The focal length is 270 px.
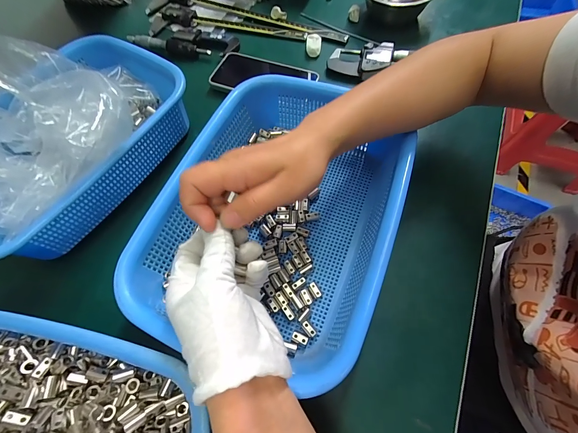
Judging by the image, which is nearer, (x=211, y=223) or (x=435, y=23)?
(x=211, y=223)

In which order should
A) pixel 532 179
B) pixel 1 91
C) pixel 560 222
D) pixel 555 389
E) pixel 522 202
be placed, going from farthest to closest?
1. pixel 532 179
2. pixel 522 202
3. pixel 1 91
4. pixel 560 222
5. pixel 555 389

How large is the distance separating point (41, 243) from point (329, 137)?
0.300m

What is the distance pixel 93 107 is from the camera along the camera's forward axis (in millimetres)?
255

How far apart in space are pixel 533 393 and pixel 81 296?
42.5cm

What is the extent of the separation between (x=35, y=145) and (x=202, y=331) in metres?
0.287

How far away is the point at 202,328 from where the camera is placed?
14.8 cm

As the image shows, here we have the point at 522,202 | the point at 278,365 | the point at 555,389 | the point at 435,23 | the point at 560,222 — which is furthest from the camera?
the point at 522,202

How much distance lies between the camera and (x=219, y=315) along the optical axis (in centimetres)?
15.0

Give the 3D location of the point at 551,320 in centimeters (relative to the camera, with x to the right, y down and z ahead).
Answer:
(19.6, 7.8, 20.5)

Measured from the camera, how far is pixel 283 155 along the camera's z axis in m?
0.191

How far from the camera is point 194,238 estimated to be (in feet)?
0.691

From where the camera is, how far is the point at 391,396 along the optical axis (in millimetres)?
236

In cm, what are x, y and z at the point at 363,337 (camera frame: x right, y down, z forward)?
(5.3, 8.7, 19.6)

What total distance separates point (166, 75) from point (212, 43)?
16.0cm

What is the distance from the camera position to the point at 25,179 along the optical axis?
30.3cm

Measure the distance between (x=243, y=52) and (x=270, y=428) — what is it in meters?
0.472

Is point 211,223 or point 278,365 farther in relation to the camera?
point 211,223

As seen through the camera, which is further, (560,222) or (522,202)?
(522,202)

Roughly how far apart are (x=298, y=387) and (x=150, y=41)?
21.36 inches

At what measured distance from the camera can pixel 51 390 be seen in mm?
205

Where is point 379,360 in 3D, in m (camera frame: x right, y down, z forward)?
(0.082, 0.130, 0.248)

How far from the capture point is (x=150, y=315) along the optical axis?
211mm
